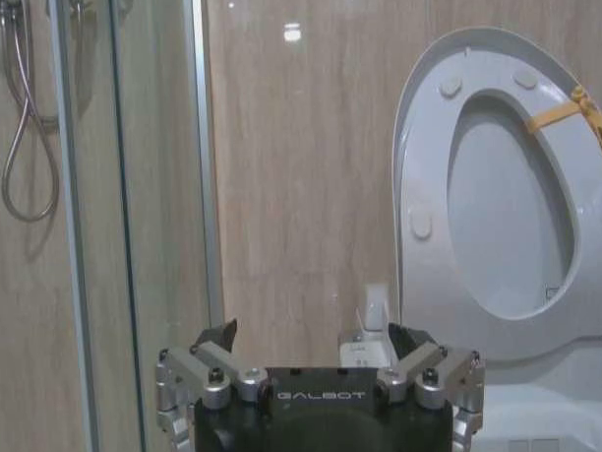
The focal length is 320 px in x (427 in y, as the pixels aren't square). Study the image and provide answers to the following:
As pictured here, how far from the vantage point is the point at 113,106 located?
44.7cm

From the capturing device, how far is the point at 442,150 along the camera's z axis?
0.55 metres

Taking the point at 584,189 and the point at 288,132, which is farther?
the point at 288,132

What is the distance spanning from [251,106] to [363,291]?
0.46 m

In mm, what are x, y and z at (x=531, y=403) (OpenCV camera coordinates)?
(352, 203, 481)

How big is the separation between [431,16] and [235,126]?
0.56m

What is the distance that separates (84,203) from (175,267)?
287 millimetres

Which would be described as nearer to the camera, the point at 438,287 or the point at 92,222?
the point at 92,222

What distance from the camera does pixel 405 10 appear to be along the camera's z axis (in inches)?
32.82

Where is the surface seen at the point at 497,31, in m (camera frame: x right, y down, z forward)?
(0.378, -0.282, 0.612)

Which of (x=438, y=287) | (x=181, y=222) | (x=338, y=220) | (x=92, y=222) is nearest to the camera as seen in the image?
(x=92, y=222)

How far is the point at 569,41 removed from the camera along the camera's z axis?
828 mm

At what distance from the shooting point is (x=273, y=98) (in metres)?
0.84

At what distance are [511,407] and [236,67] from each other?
803mm

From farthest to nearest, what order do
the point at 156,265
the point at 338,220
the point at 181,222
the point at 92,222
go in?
the point at 338,220 > the point at 181,222 > the point at 156,265 > the point at 92,222

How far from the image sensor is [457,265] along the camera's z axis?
49.9cm

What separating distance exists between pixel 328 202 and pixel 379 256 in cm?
17.2

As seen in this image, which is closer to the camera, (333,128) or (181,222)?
(181,222)

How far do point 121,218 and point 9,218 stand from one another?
2.347 ft

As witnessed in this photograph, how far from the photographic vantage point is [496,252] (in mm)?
576

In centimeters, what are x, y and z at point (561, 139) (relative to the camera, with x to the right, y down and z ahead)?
(44.3, -11.1, 53.9)

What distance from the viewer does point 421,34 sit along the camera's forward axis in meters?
0.83

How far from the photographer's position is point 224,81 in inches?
33.16
